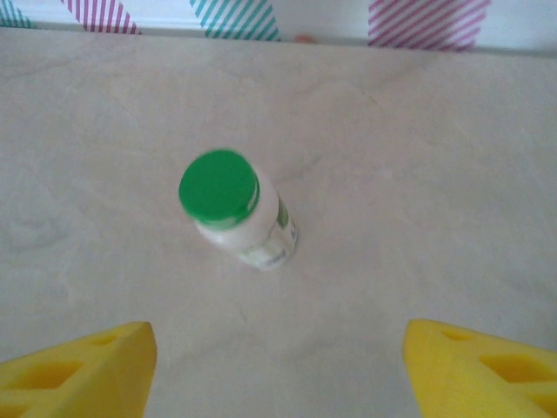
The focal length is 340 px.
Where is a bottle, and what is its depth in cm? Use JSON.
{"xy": [232, 202], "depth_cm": 16.7}
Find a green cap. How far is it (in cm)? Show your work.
Pixel: (219, 185)
Endpoints: (192, 162), (247, 217)
Size in pixels = √((247 - 192)² + (217 - 162)²) = 78 px
True size ≈ 4.1 cm
Depth = focal length × true size / size in pixels = 340 × 4.1 / 78 = 17.9 cm
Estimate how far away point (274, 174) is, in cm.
28.6
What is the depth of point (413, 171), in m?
0.260
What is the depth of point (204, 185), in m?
0.173
